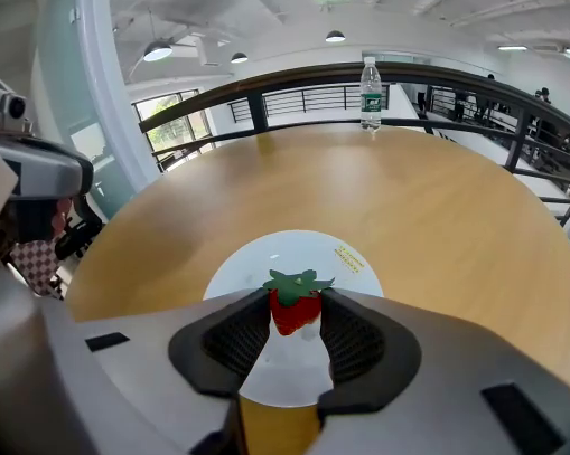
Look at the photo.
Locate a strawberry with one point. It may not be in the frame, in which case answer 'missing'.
(x=295, y=302)
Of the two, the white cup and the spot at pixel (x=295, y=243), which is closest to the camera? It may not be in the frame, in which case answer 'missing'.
missing
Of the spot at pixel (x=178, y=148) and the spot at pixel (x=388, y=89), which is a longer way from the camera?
spot at pixel (x=388, y=89)
